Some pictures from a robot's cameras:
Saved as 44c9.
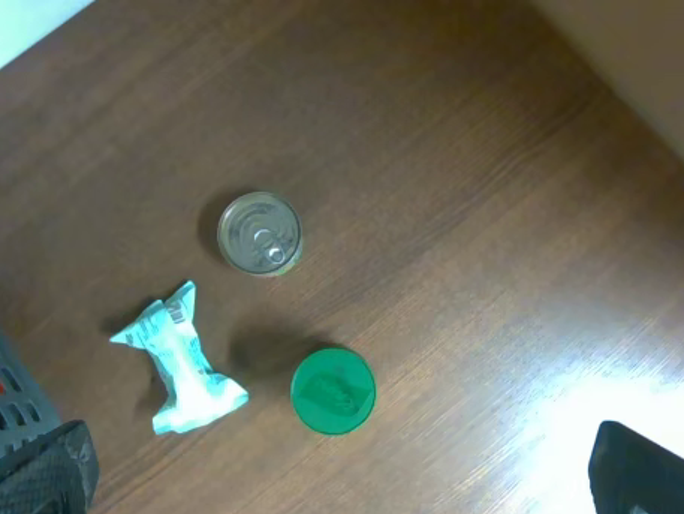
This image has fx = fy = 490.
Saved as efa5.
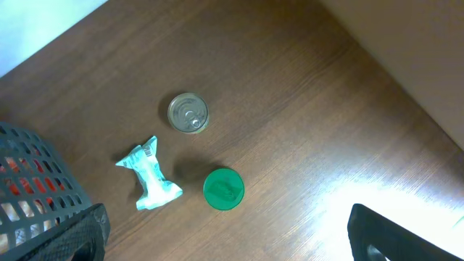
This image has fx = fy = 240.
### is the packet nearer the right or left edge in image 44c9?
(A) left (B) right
(A)

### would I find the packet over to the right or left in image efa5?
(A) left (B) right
(A)

